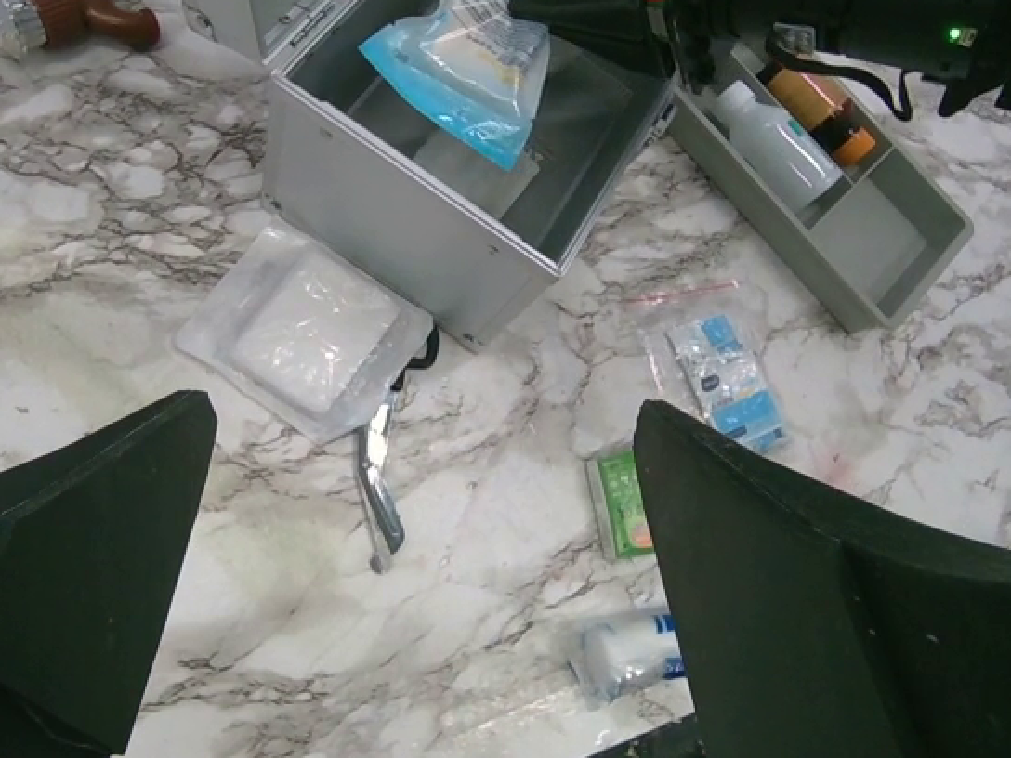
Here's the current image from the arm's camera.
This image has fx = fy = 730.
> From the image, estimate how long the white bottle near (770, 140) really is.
About 10.0 centimeters.
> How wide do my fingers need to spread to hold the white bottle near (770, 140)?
It measures about 4.1 centimeters.
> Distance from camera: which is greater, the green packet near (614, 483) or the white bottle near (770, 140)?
Looks like the white bottle.
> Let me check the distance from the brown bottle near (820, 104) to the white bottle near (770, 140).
roughly 6.4 centimeters
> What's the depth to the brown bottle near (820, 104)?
53.2 centimeters.
